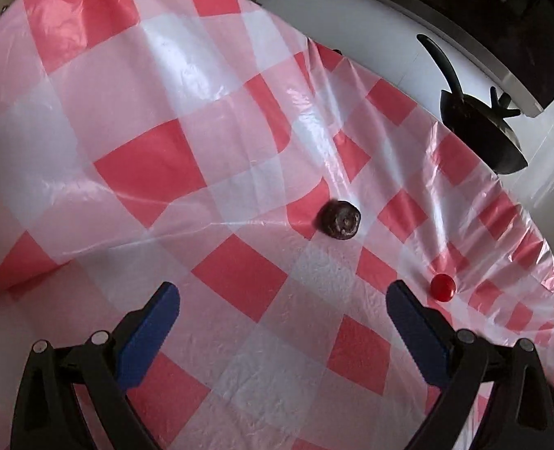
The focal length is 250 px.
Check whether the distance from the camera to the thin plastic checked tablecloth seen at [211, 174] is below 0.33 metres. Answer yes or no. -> Yes
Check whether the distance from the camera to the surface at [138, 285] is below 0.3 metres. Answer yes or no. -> Yes
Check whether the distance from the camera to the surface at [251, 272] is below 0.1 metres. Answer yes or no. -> No
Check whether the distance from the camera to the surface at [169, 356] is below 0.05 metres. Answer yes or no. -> No
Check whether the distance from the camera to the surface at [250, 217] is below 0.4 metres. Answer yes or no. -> Yes
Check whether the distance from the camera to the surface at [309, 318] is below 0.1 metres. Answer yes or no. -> No
